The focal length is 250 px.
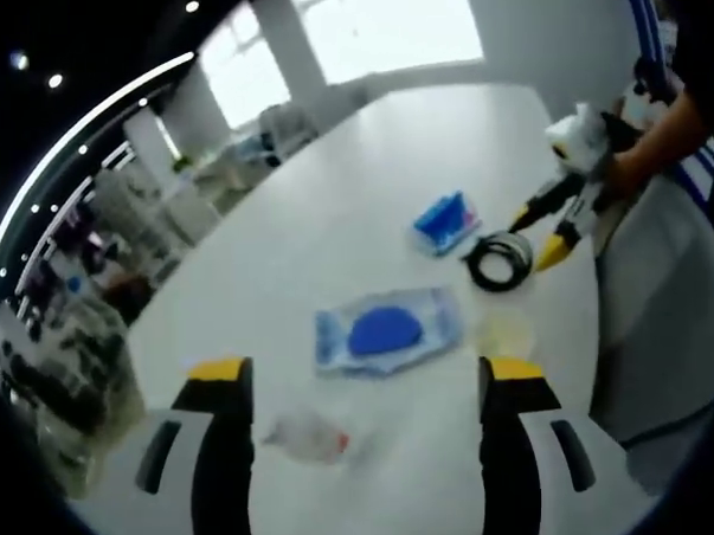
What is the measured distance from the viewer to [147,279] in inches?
63.86

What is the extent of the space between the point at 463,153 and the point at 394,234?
39.3 centimetres

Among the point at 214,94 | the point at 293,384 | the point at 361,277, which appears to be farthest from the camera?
the point at 214,94

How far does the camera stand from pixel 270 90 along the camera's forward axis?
2.709 m

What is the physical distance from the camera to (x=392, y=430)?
0.886 feet

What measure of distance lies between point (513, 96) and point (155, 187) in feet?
18.373

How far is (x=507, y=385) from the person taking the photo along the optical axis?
0.080 m

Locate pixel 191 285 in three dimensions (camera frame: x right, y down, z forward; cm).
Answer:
(-51.7, 6.3, 65.9)

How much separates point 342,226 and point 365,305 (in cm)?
25.2

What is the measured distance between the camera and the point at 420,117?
0.998 metres

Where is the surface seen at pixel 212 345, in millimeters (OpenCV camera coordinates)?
(-315, 172, 466)

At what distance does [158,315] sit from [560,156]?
1.032 metres

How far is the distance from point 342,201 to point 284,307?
1.112 ft

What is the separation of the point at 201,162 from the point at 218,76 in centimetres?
175.0

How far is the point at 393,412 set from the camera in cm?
28.7

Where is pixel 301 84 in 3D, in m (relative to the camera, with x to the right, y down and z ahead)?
(-0.691, -2.203, 2.401)

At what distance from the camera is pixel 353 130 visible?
44.80 inches

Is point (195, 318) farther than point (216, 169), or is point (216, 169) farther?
point (216, 169)

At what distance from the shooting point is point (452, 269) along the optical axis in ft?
1.335

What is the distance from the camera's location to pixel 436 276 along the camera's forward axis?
1.345ft

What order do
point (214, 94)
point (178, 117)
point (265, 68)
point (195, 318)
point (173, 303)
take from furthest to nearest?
point (178, 117)
point (214, 94)
point (265, 68)
point (173, 303)
point (195, 318)

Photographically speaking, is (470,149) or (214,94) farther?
(214,94)

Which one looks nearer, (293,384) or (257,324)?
(293,384)
